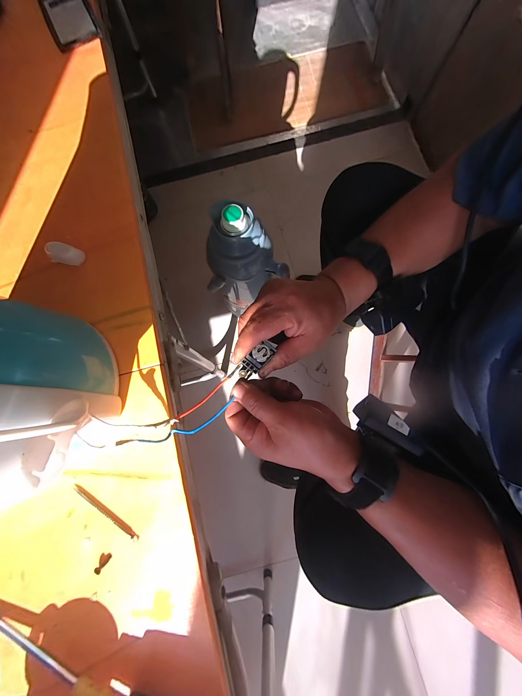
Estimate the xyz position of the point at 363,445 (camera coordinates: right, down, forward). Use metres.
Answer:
(0.101, 0.097, 0.235)

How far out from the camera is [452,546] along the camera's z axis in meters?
0.204

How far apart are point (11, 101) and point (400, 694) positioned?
1513mm

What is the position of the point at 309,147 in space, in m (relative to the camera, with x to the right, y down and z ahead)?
(0.185, -0.766, 0.906)

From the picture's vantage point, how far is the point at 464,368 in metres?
0.260

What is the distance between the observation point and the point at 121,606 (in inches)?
7.92

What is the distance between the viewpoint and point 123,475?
0.222m

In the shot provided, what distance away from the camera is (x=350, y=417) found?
0.743m

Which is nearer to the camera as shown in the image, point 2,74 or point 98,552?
point 98,552

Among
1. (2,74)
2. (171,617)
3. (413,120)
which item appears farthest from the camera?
(413,120)

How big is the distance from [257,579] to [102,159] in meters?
0.961

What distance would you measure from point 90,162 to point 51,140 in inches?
2.45

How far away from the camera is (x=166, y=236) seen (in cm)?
85.8

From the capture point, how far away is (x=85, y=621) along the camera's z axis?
0.202 m

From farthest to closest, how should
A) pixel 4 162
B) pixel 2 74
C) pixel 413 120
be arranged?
pixel 413 120 > pixel 2 74 > pixel 4 162

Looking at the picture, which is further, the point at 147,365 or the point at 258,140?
the point at 258,140

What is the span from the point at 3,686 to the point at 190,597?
0.167m

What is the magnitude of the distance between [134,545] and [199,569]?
62 mm

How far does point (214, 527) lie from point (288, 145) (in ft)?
4.482

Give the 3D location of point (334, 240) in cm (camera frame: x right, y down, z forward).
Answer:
(12.0, -17.7, 38.8)

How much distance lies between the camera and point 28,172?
0.293 metres

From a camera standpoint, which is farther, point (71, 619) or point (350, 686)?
point (350, 686)

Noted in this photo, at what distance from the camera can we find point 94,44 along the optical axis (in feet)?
1.058
